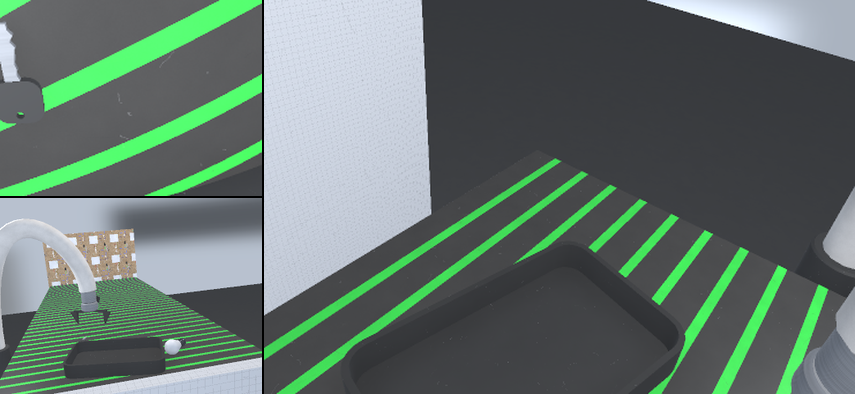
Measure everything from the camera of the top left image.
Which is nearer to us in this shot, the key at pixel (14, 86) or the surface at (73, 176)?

The key at pixel (14, 86) is nearer the lens.

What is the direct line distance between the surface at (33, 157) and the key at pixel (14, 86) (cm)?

It's about 4.9 cm.

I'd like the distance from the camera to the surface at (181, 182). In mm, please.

Maybe 202 mm.

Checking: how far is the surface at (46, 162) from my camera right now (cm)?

Maybe 17.1 cm.

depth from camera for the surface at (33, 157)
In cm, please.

Its depth is about 16.7 cm.

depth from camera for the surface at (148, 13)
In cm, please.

Its depth is about 13.3 cm.

